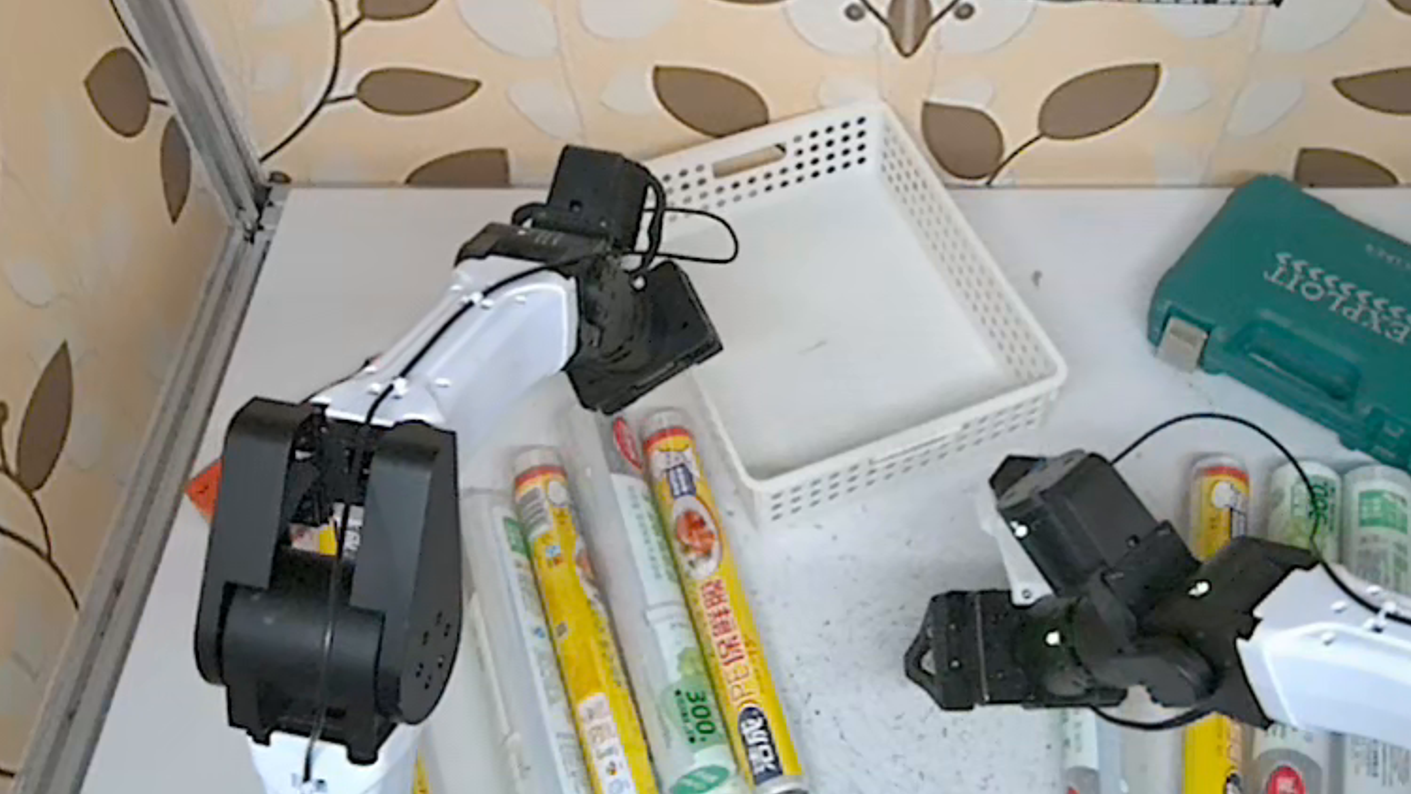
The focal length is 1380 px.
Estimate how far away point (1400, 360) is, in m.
1.062
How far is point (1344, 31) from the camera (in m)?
1.134
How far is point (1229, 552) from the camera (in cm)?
68.2
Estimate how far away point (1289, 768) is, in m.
0.857
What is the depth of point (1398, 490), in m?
0.988
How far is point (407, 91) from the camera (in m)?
1.178
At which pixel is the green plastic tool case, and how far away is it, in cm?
(1342, 328), 107.3 cm
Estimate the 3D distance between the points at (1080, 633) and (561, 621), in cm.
37.0
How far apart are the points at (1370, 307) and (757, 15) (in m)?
0.539
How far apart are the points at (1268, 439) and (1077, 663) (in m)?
0.168
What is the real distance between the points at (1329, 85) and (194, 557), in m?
0.978
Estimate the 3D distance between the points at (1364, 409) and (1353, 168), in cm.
31.9
